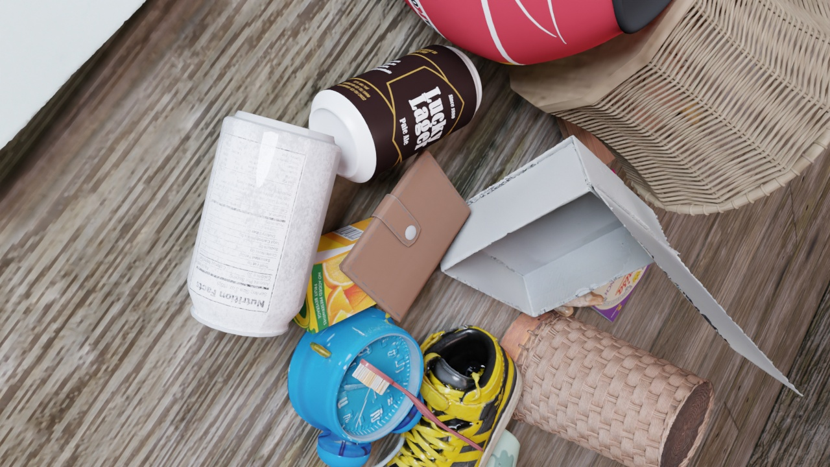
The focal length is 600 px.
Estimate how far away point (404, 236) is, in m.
0.48
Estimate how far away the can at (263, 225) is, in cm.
39.9
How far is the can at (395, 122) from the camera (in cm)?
45.8
